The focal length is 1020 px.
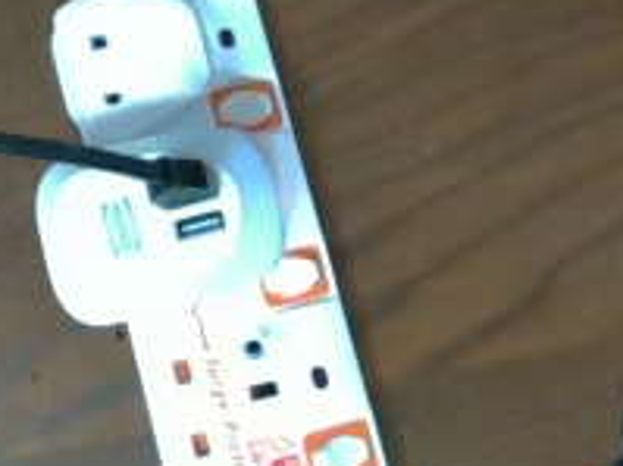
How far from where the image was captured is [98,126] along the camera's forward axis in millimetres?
316

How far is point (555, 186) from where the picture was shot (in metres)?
0.356

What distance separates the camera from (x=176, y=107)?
1.041ft

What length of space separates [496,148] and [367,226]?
0.049 m

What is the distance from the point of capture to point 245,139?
0.982ft

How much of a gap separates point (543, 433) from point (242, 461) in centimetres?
9.8

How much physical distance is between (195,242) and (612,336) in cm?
14.4

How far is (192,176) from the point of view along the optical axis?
0.280 m

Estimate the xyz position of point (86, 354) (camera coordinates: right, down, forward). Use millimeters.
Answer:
(-76, 41, 338)

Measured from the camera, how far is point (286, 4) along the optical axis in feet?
1.159

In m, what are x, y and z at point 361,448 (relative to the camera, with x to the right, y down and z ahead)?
(0.013, 0.064, 0.321)

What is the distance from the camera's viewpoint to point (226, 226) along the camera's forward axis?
285 millimetres

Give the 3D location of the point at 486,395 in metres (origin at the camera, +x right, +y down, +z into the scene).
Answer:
(0.053, 0.051, 0.348)

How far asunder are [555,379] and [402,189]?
76mm

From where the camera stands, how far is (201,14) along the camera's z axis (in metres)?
0.323

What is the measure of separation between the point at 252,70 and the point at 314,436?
0.115 metres

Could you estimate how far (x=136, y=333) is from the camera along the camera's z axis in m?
0.315

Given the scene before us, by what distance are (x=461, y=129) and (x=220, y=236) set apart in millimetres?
107
